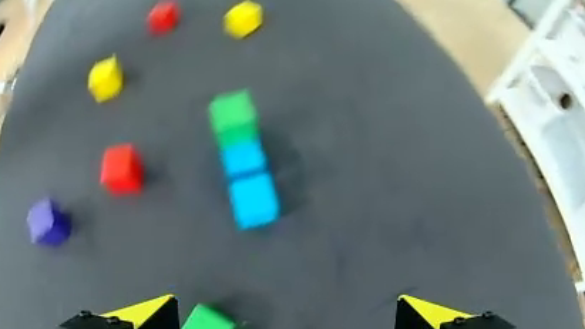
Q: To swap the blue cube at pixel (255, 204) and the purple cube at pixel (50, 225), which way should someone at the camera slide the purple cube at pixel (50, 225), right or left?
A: right
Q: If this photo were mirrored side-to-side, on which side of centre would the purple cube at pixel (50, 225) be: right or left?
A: right
